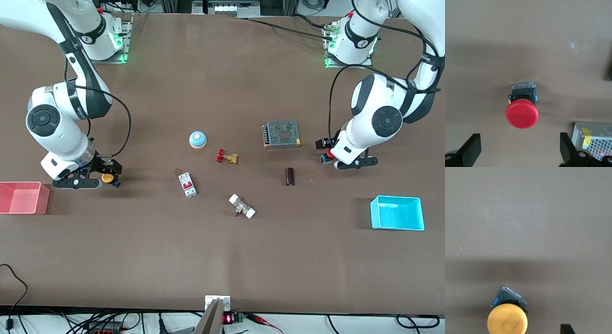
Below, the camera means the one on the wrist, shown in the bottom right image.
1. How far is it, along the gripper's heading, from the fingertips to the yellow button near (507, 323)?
2.5 centimeters
